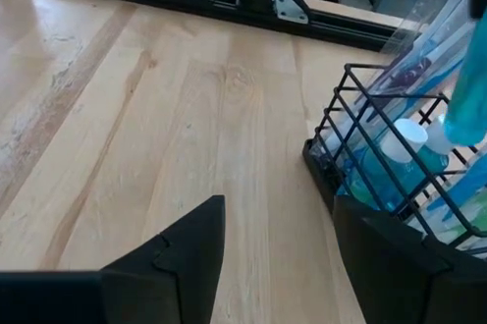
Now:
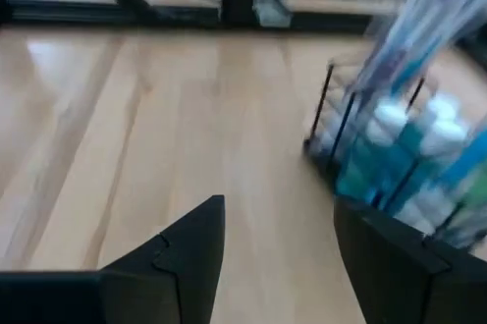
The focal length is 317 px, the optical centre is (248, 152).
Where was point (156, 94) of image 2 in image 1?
[160, 70]
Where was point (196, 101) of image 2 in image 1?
[201, 84]
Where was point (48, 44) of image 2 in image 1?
[55, 0]
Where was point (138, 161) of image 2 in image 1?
[131, 135]
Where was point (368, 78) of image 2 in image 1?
[386, 84]
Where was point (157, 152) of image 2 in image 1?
[152, 129]
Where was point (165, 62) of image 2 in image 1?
[174, 39]
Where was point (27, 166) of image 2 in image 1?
[10, 122]
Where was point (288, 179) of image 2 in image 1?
[284, 178]
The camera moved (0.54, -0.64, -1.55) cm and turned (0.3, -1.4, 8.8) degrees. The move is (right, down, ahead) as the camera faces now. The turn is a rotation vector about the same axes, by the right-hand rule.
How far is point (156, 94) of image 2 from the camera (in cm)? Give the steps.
Match in image 1: (160, 70)
Lens distortion: small
With the camera's turn undone = (160, 70) rotated by (-0.3, 1.4, -8.8) degrees = (157, 86)
Parallax in y = 86 - 94 = -8 px, too small to triangulate
Depth by eye ≈ 38.1 cm
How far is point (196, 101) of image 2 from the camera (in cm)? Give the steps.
Match in image 1: (201, 84)
Lens distortion: small
With the camera's turn undone = (201, 84) rotated by (-0.3, 1.4, -8.8) degrees = (199, 93)
Parallax in y = 93 - 101 = -8 px, too small to triangulate
Depth by eye ≈ 37.8 cm
